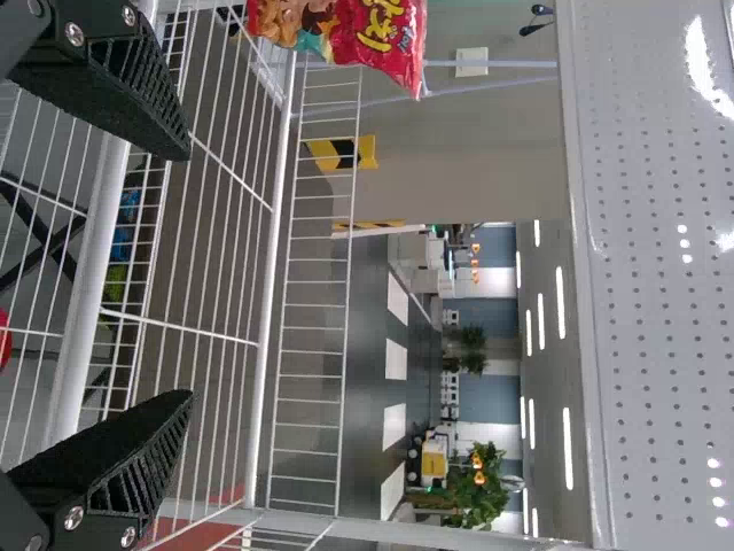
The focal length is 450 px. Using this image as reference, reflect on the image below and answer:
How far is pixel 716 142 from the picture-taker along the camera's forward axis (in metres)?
0.47

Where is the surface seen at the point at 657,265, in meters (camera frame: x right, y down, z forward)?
(0.290, -0.007, 0.455)

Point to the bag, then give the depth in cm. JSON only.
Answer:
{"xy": [344, 29], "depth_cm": 51.8}

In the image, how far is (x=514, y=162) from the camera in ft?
5.56

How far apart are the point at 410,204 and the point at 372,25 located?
1.61 m

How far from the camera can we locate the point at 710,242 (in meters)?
0.46

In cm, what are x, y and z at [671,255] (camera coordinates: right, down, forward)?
(30.4, -1.8, 45.5)

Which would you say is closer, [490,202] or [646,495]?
[646,495]

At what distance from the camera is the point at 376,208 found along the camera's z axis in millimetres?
2180

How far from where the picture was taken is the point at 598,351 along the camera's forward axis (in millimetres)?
445

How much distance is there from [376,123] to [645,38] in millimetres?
1281

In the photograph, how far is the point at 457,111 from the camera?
1.66m

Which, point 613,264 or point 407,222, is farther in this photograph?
point 407,222

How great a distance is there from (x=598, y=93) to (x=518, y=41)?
137.7 cm

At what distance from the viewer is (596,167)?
0.49m

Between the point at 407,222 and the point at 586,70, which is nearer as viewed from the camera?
the point at 586,70

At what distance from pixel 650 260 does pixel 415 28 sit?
377 mm

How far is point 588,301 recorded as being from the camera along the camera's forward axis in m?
0.46
